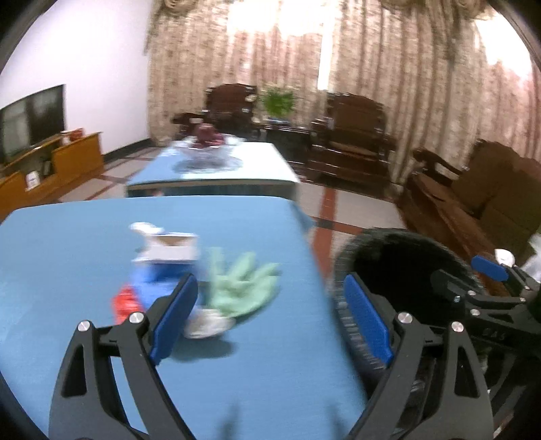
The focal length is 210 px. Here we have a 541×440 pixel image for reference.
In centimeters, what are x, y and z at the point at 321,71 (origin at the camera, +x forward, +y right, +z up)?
(203.7, 62.1, 186.1)

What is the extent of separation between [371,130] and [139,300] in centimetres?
254.6

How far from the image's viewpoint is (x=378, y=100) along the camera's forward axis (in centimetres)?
199.5

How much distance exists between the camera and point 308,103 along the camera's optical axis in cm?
229.7

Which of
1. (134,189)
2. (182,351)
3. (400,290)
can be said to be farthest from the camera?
(134,189)

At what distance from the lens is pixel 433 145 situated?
6.472 ft

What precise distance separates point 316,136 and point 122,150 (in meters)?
3.118

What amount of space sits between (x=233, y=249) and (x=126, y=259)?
0.194 metres

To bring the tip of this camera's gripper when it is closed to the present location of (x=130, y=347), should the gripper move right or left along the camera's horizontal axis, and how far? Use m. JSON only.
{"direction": "left", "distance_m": 0.048}

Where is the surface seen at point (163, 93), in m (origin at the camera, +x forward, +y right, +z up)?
(2.733, -1.865, 2.218)

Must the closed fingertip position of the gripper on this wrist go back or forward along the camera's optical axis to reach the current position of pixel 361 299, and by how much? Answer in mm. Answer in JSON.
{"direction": "back", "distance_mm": 42}

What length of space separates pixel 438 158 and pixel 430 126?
43.06 inches

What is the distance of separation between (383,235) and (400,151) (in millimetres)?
2513

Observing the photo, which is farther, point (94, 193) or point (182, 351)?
point (94, 193)

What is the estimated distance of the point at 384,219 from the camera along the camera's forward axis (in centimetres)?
149.3

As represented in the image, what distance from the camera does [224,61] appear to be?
7.367 feet

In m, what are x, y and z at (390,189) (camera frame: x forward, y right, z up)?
(2.114, 1.381, 0.374)

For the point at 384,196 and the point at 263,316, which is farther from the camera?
the point at 384,196

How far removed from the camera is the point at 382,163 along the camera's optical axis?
1.683 m

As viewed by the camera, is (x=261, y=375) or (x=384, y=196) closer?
(x=261, y=375)

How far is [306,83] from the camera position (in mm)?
2159

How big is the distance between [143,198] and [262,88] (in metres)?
2.522

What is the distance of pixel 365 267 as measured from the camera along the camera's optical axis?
34.2 centimetres

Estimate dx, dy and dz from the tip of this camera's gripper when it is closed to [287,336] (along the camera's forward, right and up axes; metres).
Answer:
(0.084, 0.019, -0.099)

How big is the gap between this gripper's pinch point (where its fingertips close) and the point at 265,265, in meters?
0.187

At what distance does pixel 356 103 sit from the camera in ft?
6.654

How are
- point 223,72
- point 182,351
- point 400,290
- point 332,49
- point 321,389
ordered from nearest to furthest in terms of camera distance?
point 321,389, point 182,351, point 400,290, point 332,49, point 223,72
